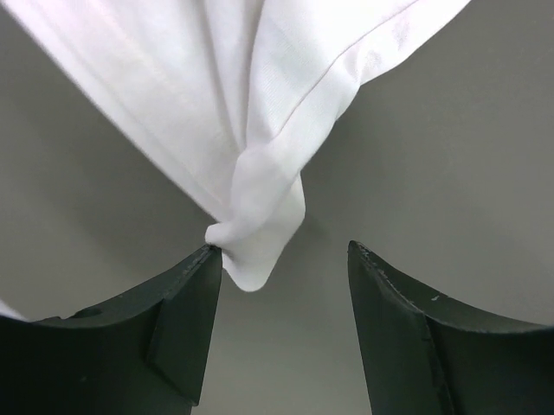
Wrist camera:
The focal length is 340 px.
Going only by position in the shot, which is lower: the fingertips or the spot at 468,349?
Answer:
the spot at 468,349
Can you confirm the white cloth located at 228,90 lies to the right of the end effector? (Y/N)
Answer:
N
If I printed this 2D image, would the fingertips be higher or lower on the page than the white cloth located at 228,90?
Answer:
lower
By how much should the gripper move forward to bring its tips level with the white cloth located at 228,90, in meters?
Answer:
0.054 meters
